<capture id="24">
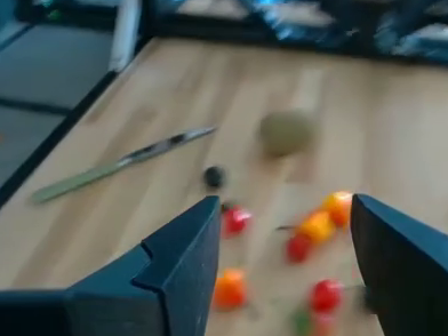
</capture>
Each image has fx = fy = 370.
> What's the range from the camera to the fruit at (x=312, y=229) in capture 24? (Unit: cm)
33.7
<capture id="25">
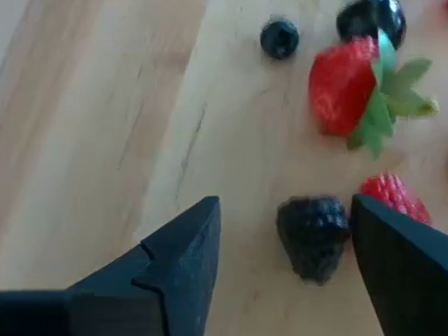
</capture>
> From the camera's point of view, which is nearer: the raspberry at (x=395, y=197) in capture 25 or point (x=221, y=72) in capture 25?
raspberry at (x=395, y=197) in capture 25
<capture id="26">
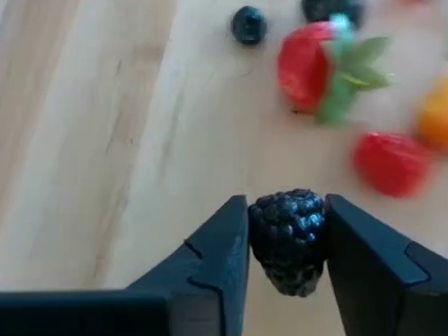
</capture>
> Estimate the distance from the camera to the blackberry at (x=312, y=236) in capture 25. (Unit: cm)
11.0
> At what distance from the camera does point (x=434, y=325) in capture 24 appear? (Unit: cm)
6.4
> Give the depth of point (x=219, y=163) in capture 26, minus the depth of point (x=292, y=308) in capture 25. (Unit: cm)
2.2
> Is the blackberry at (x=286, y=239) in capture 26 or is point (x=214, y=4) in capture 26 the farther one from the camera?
point (x=214, y=4) in capture 26
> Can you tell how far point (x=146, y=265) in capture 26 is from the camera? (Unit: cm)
13.7
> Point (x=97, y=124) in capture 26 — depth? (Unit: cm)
15.2
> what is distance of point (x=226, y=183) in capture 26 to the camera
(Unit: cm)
14.1
